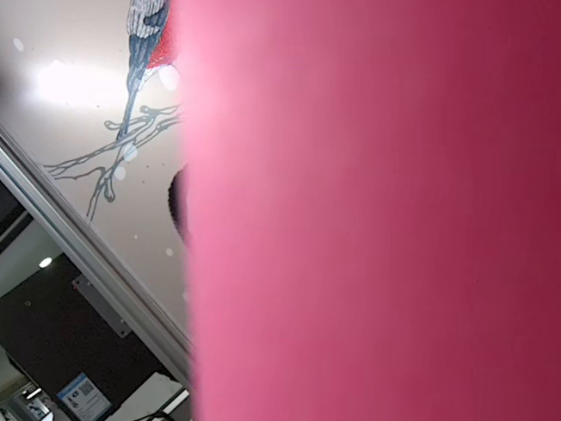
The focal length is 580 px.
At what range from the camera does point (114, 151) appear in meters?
0.831

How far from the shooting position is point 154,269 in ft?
2.759

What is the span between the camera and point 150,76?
2.639 feet

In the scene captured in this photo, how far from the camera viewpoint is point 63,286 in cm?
97.8

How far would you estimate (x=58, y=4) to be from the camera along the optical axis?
81.8 cm
